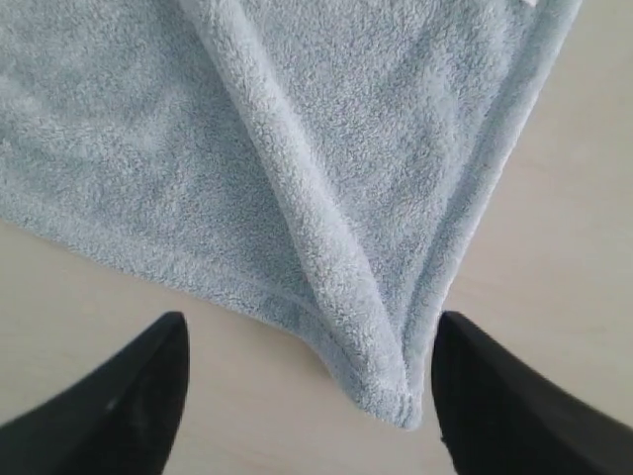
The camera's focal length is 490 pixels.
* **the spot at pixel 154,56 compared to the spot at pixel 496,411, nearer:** spot at pixel 496,411
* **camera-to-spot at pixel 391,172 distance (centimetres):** 30.4
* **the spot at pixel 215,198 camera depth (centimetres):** 31.7
